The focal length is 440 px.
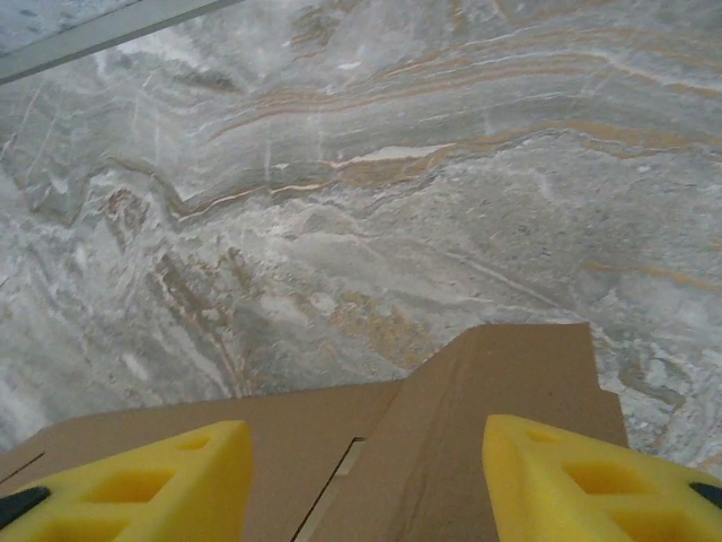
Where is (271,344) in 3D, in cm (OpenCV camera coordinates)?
(-5.8, 4.7, 28.1)

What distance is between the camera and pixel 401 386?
0.760 feet

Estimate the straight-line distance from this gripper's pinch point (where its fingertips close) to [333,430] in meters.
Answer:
0.133

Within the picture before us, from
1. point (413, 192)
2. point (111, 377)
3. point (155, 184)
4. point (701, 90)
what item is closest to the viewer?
point (701, 90)

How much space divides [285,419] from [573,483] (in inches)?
8.01

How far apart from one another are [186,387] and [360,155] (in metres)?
0.210

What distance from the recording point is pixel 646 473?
65mm

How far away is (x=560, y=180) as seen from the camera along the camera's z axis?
0.199m

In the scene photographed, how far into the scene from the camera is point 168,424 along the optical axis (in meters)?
0.302

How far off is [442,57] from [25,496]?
0.231m

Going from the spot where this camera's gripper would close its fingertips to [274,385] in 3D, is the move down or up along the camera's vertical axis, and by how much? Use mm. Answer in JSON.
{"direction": "down", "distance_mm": 38}

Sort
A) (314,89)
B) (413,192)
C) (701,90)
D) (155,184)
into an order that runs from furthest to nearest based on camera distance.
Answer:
(155,184) → (314,89) → (413,192) → (701,90)

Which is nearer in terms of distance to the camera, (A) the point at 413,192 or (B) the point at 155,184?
(A) the point at 413,192

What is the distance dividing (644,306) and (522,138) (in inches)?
3.61

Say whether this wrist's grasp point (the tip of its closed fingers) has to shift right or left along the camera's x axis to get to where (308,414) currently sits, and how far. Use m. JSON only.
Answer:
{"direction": "left", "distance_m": 0.031}

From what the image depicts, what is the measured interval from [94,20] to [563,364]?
43.5 centimetres

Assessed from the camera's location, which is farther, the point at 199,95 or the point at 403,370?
the point at 199,95

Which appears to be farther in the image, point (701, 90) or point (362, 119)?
point (362, 119)

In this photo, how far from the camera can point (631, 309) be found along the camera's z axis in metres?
0.188

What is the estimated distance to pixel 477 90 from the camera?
0.215 meters

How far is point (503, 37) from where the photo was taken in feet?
0.683

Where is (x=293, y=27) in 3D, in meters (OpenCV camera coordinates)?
(-0.041, -0.147, 0.264)

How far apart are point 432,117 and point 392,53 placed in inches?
1.73

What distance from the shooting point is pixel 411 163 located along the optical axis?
23.2 cm

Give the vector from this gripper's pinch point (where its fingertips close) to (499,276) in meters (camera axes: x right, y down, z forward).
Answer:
(0.065, -0.033, 0.120)

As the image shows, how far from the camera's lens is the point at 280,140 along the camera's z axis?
0.271 meters

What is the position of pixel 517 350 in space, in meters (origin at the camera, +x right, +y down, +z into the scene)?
(0.067, 0.034, 0.191)
